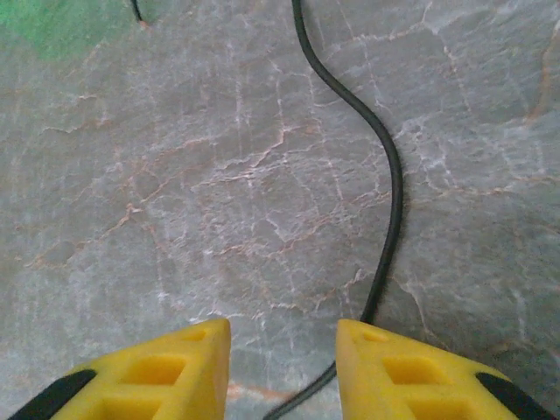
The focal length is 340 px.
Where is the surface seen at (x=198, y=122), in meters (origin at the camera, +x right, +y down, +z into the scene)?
(-0.040, -0.040, 0.159)

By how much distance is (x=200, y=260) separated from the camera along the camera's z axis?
0.152 metres

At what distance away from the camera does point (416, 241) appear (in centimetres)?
10.0

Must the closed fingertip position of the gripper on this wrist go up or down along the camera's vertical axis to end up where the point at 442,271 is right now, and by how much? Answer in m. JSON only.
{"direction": "up", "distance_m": 0.017}

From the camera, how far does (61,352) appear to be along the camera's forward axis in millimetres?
222

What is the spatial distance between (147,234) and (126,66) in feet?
0.335

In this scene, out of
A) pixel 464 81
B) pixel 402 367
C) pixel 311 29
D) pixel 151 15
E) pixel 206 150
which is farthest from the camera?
pixel 151 15

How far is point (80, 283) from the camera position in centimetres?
21.4

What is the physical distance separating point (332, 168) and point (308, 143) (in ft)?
0.045

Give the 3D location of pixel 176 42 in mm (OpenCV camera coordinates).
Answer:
(-55, -84, 173)

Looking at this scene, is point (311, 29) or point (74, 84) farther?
point (74, 84)

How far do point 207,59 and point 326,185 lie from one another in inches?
3.50

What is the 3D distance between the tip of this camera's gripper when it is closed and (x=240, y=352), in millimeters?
50

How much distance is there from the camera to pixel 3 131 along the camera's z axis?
0.319 m

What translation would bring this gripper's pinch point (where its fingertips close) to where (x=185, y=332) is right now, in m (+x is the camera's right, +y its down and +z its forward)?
(-0.024, -0.005, -0.012)

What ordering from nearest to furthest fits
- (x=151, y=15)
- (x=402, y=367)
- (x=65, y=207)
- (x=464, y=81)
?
1. (x=402, y=367)
2. (x=464, y=81)
3. (x=151, y=15)
4. (x=65, y=207)

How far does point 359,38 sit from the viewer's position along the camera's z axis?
11.5 cm

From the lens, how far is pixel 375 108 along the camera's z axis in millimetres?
110

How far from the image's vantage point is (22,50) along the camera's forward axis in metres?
0.304

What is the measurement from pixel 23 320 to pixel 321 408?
262 millimetres

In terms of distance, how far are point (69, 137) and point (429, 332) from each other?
25.2cm

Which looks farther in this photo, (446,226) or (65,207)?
(65,207)

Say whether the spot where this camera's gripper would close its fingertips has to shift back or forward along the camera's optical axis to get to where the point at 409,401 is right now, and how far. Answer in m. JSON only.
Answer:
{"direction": "back", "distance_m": 0.037}

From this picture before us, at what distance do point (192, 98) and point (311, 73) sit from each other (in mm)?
65

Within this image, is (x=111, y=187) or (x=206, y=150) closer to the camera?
(x=206, y=150)

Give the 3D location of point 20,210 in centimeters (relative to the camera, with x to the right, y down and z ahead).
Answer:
(-21.9, 0.3, 28.1)

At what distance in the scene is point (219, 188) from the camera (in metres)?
0.148
